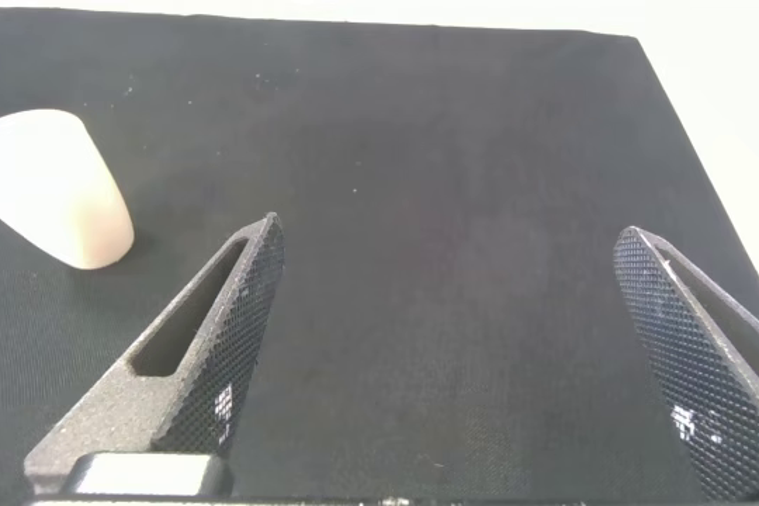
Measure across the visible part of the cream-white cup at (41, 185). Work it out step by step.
True span ≈ 11.3 cm
Edge pixels: (6, 115), (83, 268)
Span in the image = √((83 - 6)² + (268 - 115)²) = 171 px
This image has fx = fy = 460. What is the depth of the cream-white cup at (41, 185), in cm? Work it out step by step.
Depth = focal length · true span / span in the image = 460 · 11.3 / 171 = 30.4 cm
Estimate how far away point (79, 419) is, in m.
0.07
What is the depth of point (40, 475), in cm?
6.7
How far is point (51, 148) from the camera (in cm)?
29.6
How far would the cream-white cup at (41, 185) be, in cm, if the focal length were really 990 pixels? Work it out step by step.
Depth = focal length · true span / span in the image = 990 · 11.3 / 171 = 65.4 cm
